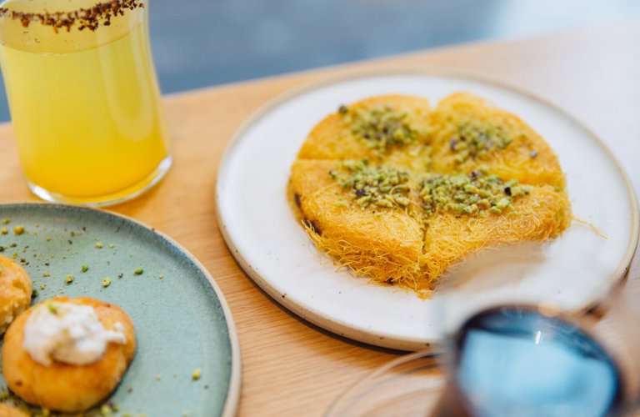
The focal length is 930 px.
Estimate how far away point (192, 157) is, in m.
0.530
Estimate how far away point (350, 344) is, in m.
0.422
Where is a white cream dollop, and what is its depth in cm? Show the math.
Pixel: (67, 334)
Edge pixels: (24, 332), (126, 337)
Size in the image = sqrt((126 - 24)^2 + (337 - 332)^2) = 102 px
True size ≈ 4.2 cm
Depth = focal length * true size / size in the image = 930 * 4.2 / 102 = 38.3 cm
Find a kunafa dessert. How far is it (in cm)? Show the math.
Pixel: (425, 185)
Edge pixels: (287, 193), (562, 180)
Size in the image = sqrt((562 - 287)^2 + (193 - 180)^2) = 275 px
True size ≈ 14.0 cm
Depth = focal length * true size / size in the image = 930 * 14.0 / 275 = 47.3 cm
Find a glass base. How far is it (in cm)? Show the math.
Pixel: (110, 197)
Edge pixels: (37, 195), (170, 167)
Size in the image = sqrt((170 - 37)^2 + (195 - 167)^2) = 136 px
True size ≈ 7.2 cm
Depth = focal length * true size / size in the image = 930 * 7.2 / 136 = 49.2 cm
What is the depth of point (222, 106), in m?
0.573
